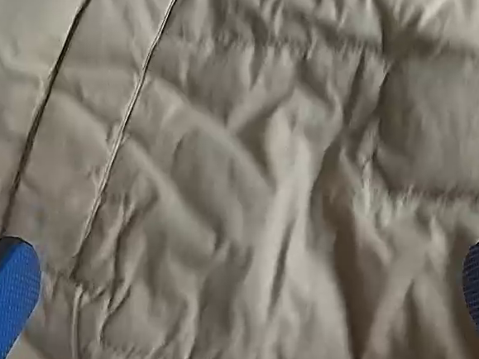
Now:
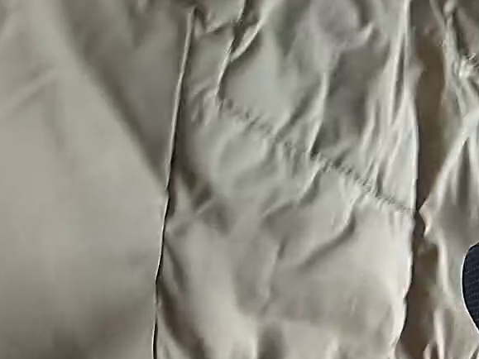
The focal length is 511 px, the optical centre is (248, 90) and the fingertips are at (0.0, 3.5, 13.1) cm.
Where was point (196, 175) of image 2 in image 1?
out of view
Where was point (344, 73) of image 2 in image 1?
[209, 292]
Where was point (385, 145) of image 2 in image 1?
[272, 332]
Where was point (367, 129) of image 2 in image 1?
[237, 330]
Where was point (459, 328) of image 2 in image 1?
out of view
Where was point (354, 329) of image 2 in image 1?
out of view
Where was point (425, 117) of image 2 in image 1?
[348, 280]
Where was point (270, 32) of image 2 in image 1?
[139, 281]
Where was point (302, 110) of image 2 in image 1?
[174, 331]
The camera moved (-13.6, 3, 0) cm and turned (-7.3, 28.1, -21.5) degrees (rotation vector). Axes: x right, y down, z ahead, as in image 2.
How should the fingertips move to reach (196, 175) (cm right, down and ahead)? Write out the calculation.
Match in image 1: out of view, so can't triangulate
Depth ≈ 11.0 cm
Right of the camera = (x - centre x) × depth / focal length = (196 - 248) × 11.0 / 511 = -1.1 cm
Down from the camera = (y - centre y) × depth / focal length = (175 - 90) × 11.0 / 511 = 1.8 cm
Offset = (right, down, depth) - fingertips = (-1.1, 1.8, 11.0) - (0.0, 3.5, 13.1) = (-1.1, -1.7, -2.1) cm
Between the fingers? no
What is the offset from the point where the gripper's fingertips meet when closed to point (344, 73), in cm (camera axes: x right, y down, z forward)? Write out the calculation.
Match in image 1: (209, 292)
Lens distortion: significant, but it mostly cancels in the depth
With the camera's turn undone = (209, 292) rotated by (7.3, -28.1, 21.5) degrees = (-141, 170)
Disparity in x = -141 - 344 = -485 px
Pixels from centre = -141 - 248 = -389 px
Depth = (focal length × move right - pixels from centre × move ahead) / disparity = (511 × (-13.6) - (-389) × 0) / (-485) = (-6949.6 - 0) / (-485) = -6949.6 / (-485) = 14.3 cm
Right of the camera = (x - centre x) × depth / focal length = (344 - 248) × 14.3 / 511 = 2.7 cm
Down from the camera = (y - centre y) × depth / focal length = (73 - 90) × 14.3 / 511 = -0.5 cm
Offset = (right, down, depth) - fingertips = (2.7, -0.5, 14.3) - (0.0, 3.5, 13.1) = (2.7, -4.0, 1.2) cm
Between the fingers? no
